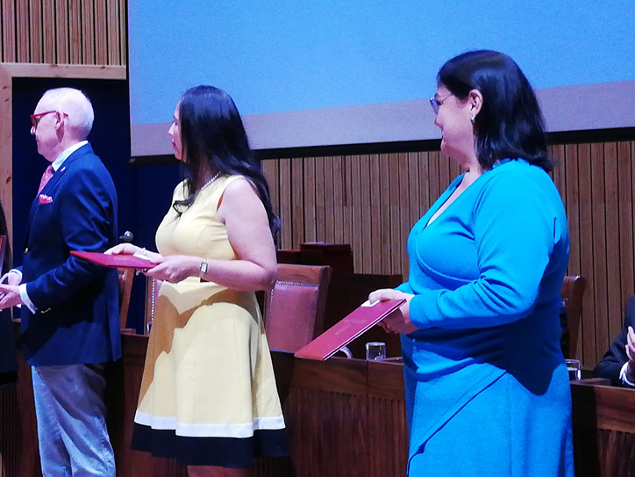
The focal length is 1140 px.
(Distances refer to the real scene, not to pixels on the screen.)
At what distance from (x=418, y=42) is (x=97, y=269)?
1.83m

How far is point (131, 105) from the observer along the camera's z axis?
5.48 metres

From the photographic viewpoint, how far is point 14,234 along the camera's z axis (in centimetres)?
791

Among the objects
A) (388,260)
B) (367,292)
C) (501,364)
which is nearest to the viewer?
(501,364)

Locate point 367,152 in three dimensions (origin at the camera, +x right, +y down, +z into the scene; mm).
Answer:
(188, -330, 4422)

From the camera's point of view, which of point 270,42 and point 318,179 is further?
point 318,179

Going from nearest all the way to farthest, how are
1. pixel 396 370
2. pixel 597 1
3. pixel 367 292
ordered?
pixel 396 370, pixel 597 1, pixel 367 292

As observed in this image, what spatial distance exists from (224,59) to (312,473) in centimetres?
262

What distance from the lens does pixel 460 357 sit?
1.90 metres

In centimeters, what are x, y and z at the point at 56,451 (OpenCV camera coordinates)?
(-71, 58, 309)

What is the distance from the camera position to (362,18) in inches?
173

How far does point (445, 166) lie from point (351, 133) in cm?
239

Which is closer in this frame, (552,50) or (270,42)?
(552,50)

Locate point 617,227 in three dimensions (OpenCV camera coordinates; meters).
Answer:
(1.60, -0.06, 6.34)

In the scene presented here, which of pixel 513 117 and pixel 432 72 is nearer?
pixel 513 117

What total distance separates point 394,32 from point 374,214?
9.83ft

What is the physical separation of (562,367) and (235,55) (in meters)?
3.15

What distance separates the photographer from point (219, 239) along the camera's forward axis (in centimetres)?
255

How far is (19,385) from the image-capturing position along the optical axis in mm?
3472

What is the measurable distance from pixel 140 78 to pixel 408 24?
1632 millimetres

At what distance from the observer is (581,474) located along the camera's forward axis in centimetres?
222

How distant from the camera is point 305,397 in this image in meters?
2.71

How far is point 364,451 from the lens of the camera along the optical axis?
2.55 metres
